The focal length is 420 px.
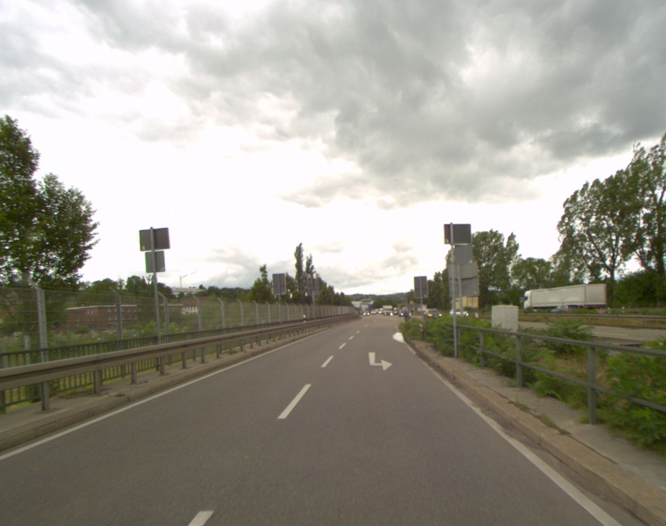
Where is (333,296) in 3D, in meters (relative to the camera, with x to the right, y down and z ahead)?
(0.23, 5.39, 64.95)

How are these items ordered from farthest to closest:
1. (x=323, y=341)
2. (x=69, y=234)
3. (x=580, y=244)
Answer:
1. (x=580, y=244)
2. (x=323, y=341)
3. (x=69, y=234)

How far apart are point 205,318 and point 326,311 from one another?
30636 millimetres

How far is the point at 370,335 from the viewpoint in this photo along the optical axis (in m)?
28.1

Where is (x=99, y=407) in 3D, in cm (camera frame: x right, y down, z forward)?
(-431, 272, 780)

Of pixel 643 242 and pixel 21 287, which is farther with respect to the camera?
pixel 643 242

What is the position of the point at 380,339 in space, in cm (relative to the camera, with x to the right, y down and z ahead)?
(294, 468, 2477)

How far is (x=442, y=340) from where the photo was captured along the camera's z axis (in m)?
14.2

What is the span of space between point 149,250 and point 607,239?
235 ft

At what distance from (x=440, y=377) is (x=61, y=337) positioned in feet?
28.2

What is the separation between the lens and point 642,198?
53645 millimetres

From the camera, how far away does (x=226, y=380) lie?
1125 cm

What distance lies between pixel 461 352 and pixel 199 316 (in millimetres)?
9445

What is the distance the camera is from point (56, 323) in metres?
8.71

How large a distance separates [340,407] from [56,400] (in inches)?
213

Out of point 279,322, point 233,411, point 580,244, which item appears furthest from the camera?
point 580,244

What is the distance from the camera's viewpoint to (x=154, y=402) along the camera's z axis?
8591mm

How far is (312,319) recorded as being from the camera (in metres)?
37.3

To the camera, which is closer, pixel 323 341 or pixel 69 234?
pixel 69 234

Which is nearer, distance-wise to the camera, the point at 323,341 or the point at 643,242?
the point at 323,341

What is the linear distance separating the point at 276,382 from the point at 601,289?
150 feet

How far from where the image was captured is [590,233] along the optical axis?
68.4 meters

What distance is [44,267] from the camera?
30.1ft
